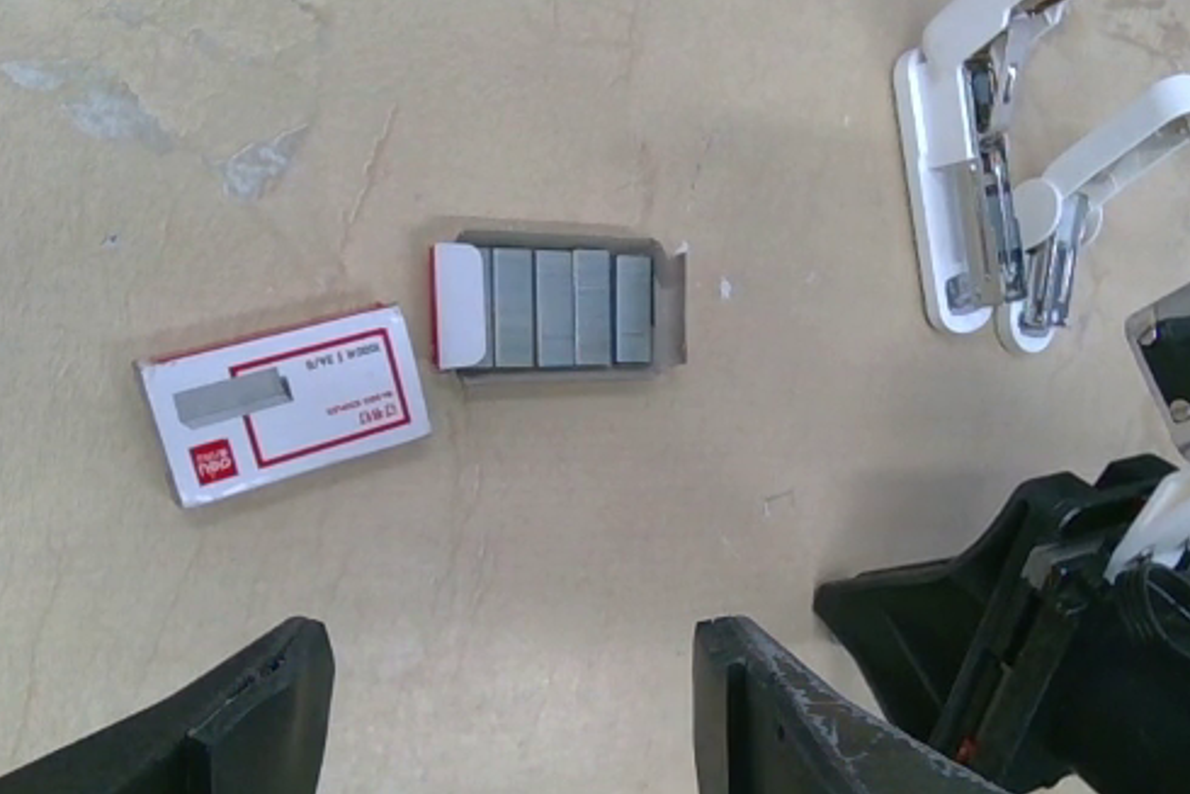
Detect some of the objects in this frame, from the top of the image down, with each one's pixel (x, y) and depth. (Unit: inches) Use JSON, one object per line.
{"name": "open box of staples", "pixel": [508, 307], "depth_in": 12.0}
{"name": "white red staple box", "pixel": [231, 418], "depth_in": 10.3}

